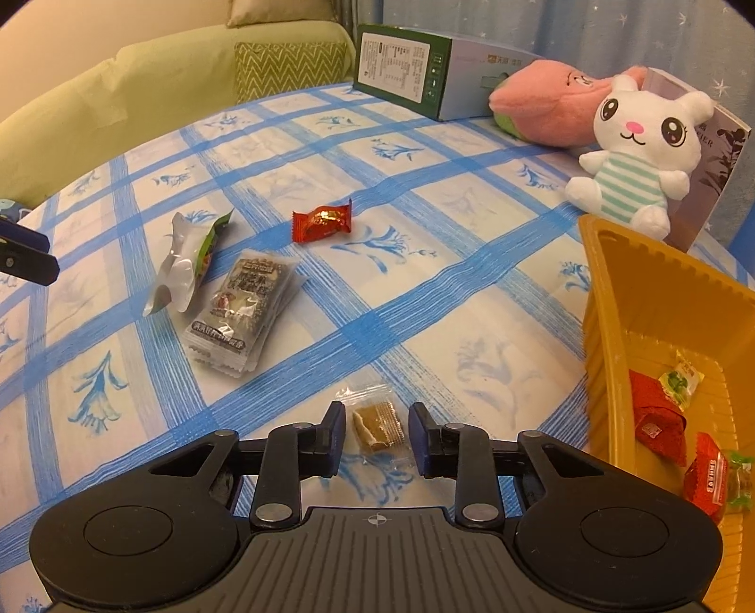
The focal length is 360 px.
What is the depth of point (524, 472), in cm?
7.6
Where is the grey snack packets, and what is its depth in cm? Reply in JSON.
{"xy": [243, 313], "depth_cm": 18.6}
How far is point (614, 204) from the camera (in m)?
0.267
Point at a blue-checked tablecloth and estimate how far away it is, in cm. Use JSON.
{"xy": [377, 325], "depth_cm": 21.1}
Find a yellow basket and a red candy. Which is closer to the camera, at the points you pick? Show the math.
Yellow basket: pixel (608, 358), depth ≈ 12.3 cm
Red candy: pixel (323, 220), depth ≈ 24.7 cm
Depths: 12.3 < 24.7
Closer to the camera: yellow basket
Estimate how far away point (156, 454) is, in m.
0.152
